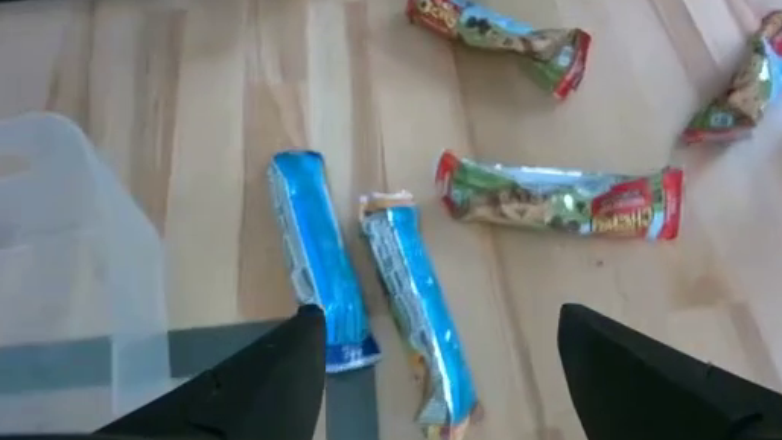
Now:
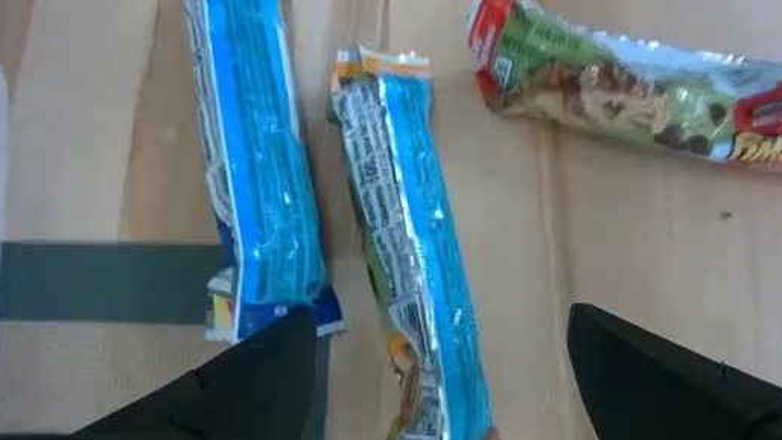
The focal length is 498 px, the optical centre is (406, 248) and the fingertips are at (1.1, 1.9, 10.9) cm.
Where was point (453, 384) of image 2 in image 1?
[450, 373]
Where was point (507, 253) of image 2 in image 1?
[473, 300]
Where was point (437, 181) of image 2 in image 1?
[427, 263]
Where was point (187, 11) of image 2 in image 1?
[272, 184]
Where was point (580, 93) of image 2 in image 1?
[501, 205]
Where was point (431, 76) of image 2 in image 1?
[416, 204]
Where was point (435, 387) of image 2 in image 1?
[440, 375]
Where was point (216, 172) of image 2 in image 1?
[299, 274]
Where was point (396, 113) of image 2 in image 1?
[399, 228]
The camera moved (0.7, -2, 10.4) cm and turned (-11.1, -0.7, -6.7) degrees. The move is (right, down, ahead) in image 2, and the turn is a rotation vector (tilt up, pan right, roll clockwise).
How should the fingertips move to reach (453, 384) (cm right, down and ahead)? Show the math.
Same point in image 1: (450, 373)
Lens distortion: small
Without the rotation = (450, 373) rotated by (11.1, 0.7, 6.7) degrees = (446, 279)
Shift in y = 279 - 384 = -105 px
Pixels from centre = 279 - 248 = 31 px
Depth = (focal length * move down - pixels from centre * move ahead) / shift = (498 * (-2) - 31 * 10.4) / (-105) = (-996 - 322.4) / (-105) = -1318.4 / (-105) = 12.6 cm
Right of the camera = (x - centre x) * depth / focal length = (453 - 406) * 12.6 / 498 = 1.2 cm
Down from the camera = (y - centre y) * depth / focal length = (384 - 248) * 12.6 / 498 = 3.4 cm
Offset = (right, down, depth) - fingertips = (1.2, 3.4, 12.6) - (1.1, 1.9, 10.9) = (0.1, 1.5, 1.7) cm
Between the fingers? no
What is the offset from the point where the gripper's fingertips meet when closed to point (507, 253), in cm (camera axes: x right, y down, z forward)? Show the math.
Same point in image 1: (473, 300)
Lens distortion: small
Without the rotation = (473, 300) rotated by (11.1, 0.7, 6.7) degrees = (478, 211)
Shift in y = 211 - 253 = -42 px
Pixels from centre = 211 - 248 = -37 px
Depth = (focal length * move down - pixels from centre * move ahead) / shift = (498 * (-2) - (-37) * 10.4) / (-42) = (-996 - (-384.8)) / (-42) = -611.2 / (-42) = 14.6 cm
Right of the camera = (x - centre x) * depth / focal length = (507 - 406) * 14.6 / 498 = 3.0 cm
Down from the camera = (y - centre y) * depth / focal length = (253 - 248) * 14.6 / 498 = 0.1 cm
Offset = (right, down, depth) - fingertips = (3.0, 0.1, 14.6) - (1.1, 1.9, 10.9) = (1.9, -1.8, 3.7) cm
Between the fingers? no
